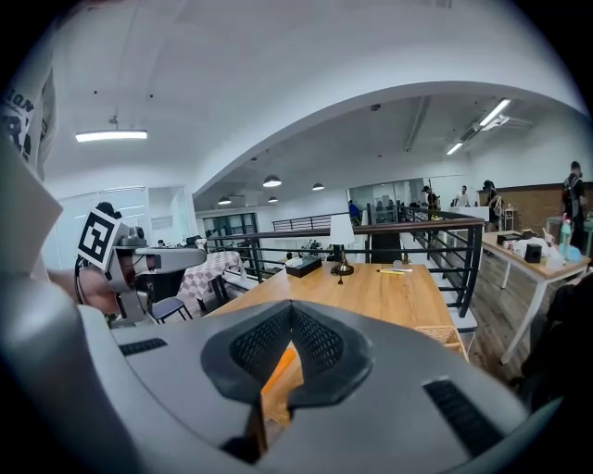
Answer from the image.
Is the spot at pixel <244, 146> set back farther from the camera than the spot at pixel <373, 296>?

yes

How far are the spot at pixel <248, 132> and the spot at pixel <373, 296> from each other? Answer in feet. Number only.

7.3

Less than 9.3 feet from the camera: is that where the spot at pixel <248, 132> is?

yes

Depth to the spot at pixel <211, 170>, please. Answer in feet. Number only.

7.7

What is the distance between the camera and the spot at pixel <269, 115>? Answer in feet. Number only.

4.6

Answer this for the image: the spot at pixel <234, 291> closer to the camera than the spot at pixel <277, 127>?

no

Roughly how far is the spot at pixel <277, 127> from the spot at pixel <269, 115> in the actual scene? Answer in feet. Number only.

0.9

